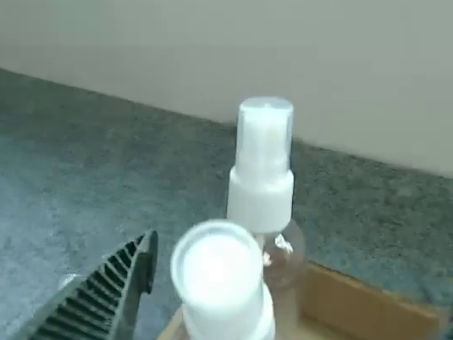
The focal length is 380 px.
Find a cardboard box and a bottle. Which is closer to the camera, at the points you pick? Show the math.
Cardboard box: at (357, 326), depth ≈ 20.5 cm
Bottle: at (260, 199), depth ≈ 13.0 cm
Comparison: 13.0 < 20.5
Closer: bottle
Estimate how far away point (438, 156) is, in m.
0.306
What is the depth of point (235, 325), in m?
0.081
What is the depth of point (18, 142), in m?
0.386
